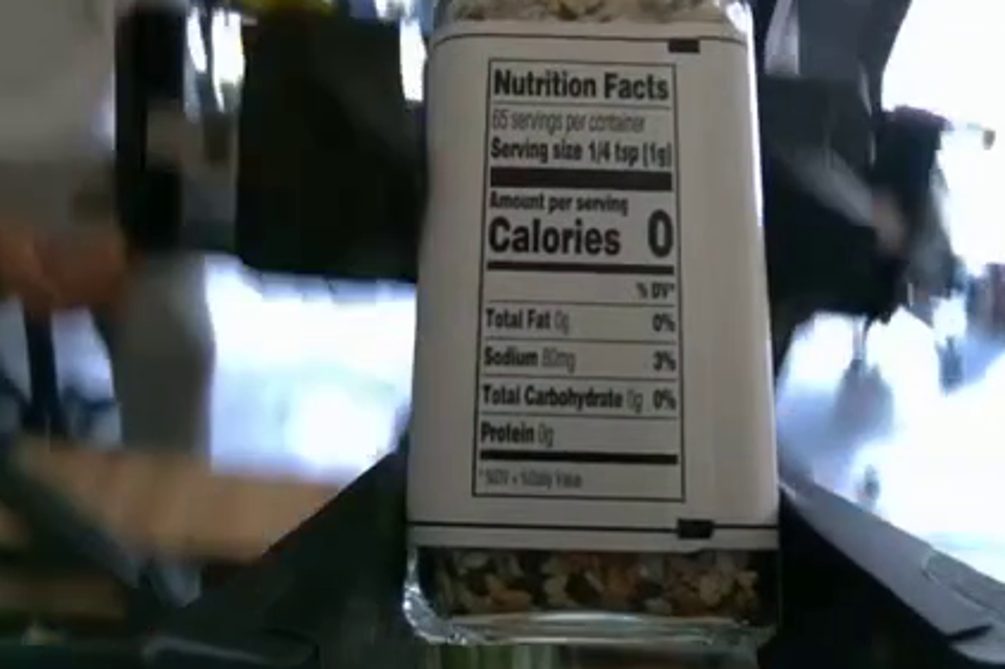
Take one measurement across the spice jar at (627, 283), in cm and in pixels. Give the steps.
Physical size ~ 4.0 cm
Opposite edges: (420, 283), (763, 283)
Size in pixels = 763 - 420 = 343 px
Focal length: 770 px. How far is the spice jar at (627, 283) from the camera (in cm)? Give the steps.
Distance from the camera = focal length * physical size / size in pixels = 770 * 4.0 / 343 = 9.0 cm
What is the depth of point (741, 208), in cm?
9.0
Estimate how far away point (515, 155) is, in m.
0.091
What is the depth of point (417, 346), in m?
0.090
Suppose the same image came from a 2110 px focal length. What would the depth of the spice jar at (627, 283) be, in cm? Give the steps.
Distance from the camera = focal length * physical size / size in pixels = 2110 * 4.0 / 343 = 24.6 cm
